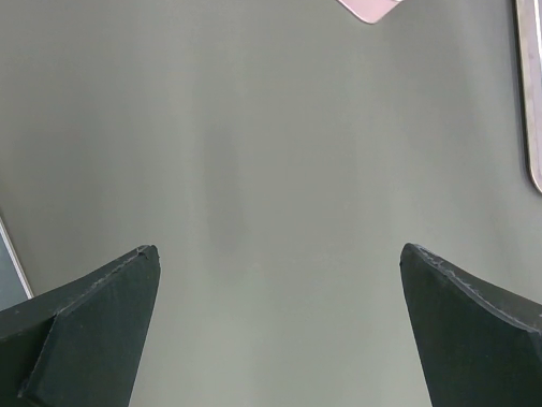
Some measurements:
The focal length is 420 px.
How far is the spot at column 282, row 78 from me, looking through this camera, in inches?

14 in

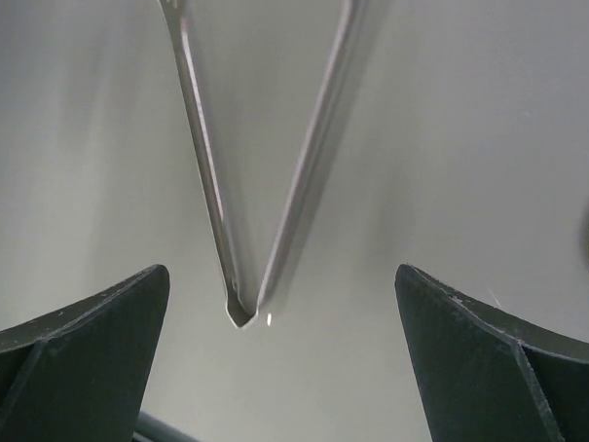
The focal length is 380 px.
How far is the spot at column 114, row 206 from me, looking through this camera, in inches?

12 in

